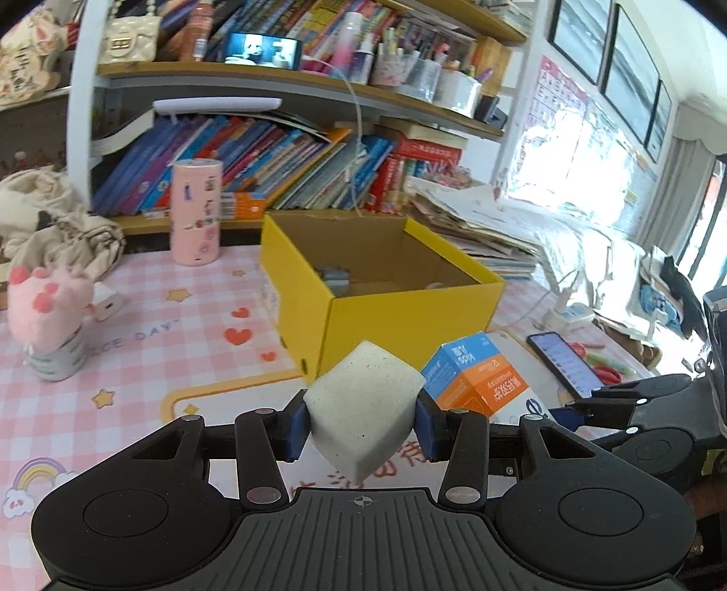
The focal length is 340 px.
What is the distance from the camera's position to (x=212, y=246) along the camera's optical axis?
0.515 m

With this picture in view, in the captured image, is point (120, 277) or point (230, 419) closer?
point (230, 419)

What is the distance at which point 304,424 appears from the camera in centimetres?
12.2

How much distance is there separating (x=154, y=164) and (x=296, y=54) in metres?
0.338

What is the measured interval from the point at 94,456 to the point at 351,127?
79.4cm

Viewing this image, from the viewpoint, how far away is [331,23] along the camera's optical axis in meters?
0.496

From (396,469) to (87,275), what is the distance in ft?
1.222

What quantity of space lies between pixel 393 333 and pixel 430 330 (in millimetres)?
54

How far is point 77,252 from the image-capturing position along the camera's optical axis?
37.0 cm

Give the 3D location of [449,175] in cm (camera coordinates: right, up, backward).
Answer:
(22.6, 37.2, -84.4)

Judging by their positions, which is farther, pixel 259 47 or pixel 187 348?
pixel 259 47

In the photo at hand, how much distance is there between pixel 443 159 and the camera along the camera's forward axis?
2.728 ft

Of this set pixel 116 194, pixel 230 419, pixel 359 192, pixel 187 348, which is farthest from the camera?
pixel 359 192

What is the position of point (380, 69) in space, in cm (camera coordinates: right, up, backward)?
(3.3, 51.7, -58.3)

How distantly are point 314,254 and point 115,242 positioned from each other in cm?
33.7

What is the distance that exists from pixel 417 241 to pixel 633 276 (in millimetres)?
2422

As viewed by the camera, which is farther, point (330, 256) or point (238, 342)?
point (330, 256)

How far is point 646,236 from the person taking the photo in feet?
8.628

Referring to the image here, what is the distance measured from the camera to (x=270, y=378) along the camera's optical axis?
1.141 ft

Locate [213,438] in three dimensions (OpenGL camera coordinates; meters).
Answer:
(-0.044, -0.036, -0.088)

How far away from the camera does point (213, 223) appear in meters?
0.495

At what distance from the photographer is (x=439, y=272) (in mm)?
498

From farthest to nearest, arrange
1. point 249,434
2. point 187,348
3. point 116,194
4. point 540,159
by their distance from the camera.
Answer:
1. point 540,159
2. point 116,194
3. point 187,348
4. point 249,434
